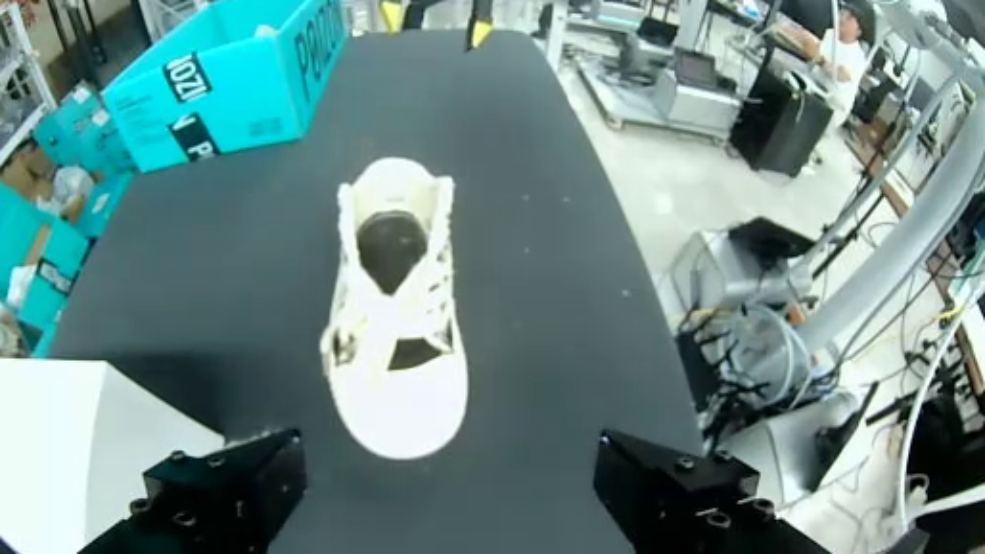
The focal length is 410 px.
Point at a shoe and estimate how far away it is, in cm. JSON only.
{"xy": [391, 342], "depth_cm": 24.7}
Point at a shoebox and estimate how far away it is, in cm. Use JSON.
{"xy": [234, 83], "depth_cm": 39.0}
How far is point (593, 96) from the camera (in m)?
1.93
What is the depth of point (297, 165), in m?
0.44
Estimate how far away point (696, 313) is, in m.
0.96
